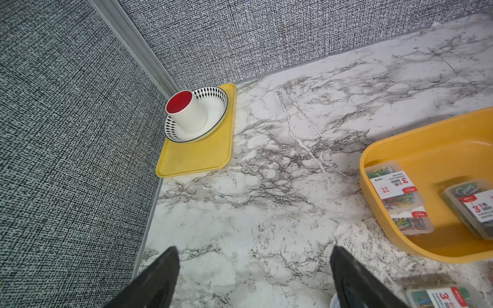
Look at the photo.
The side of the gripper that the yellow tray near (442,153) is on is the right.
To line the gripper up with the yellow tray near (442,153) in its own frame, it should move 12.7 inches to the right and 1.5 inches down.
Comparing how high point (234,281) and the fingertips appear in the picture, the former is lower.
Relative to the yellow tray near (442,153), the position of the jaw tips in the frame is lower.
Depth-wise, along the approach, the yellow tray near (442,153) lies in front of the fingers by 7.9 inches.
